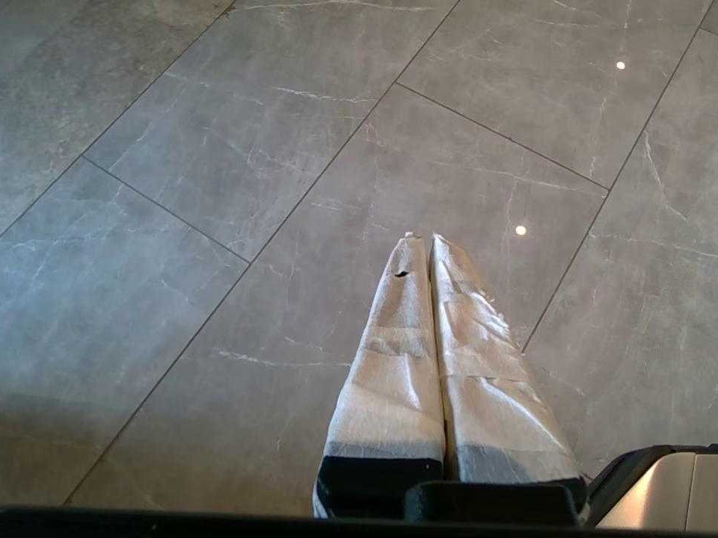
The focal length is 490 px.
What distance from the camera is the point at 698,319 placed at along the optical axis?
2.232ft

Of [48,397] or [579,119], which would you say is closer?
[48,397]

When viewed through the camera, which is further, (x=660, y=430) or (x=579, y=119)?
(x=579, y=119)

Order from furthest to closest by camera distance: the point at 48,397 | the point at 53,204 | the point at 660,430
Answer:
the point at 53,204 > the point at 48,397 > the point at 660,430

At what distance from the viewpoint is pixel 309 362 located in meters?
0.687

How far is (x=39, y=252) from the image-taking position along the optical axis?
0.777 metres

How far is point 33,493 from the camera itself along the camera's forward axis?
2.103 feet

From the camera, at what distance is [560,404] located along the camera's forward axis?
0.646 m

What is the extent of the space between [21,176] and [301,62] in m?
0.512

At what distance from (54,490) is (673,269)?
3.017 feet

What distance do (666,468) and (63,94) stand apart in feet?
3.437

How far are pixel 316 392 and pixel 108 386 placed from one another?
29.2cm

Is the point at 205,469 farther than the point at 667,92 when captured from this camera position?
No

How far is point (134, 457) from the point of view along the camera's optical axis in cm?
65.1

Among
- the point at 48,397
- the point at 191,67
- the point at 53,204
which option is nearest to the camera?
the point at 48,397

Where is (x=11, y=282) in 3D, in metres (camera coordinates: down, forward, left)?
(0.020, 0.761, 0.530)

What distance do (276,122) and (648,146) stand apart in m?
0.631

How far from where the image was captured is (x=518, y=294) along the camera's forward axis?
0.709m

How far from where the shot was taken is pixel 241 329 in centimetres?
70.9

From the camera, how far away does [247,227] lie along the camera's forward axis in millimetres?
772

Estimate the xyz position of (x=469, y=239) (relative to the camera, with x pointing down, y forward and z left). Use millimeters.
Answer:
(-45, 744, -170)

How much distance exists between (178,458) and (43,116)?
2.133 ft

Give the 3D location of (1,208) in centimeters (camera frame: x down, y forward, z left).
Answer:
(-9.9, 81.2, 58.1)
